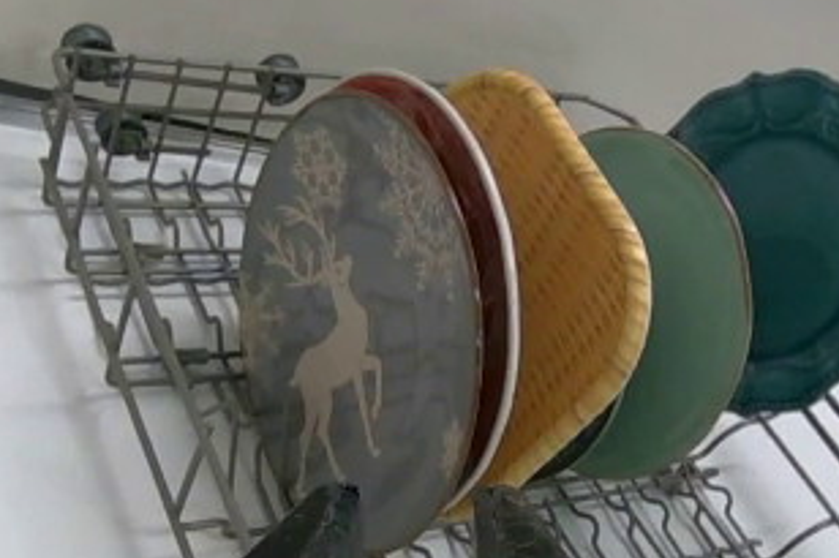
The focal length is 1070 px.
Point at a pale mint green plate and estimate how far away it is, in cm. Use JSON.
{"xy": [685, 376], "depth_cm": 54.5}
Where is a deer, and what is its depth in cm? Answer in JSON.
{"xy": [341, 357], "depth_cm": 48.2}
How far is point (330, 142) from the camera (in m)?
0.477
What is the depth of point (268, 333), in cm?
53.7
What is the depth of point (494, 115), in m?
0.522
